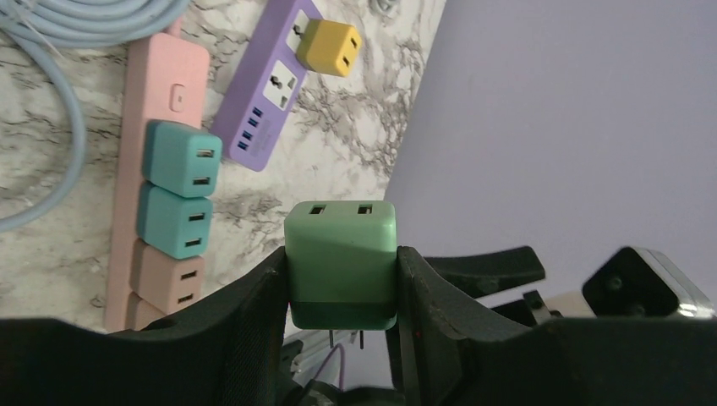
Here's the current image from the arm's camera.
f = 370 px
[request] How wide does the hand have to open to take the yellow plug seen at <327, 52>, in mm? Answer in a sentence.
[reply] The width across the yellow plug seen at <327, 52> works out to 51 millimeters.
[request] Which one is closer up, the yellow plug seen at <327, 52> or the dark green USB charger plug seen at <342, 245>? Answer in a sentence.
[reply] In the comparison between the yellow plug seen at <327, 52> and the dark green USB charger plug seen at <342, 245>, the closer to the camera is the dark green USB charger plug.
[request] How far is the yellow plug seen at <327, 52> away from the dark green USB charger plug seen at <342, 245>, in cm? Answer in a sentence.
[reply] The 3D distance between the yellow plug seen at <327, 52> and the dark green USB charger plug seen at <342, 245> comes to 23.8 centimeters.
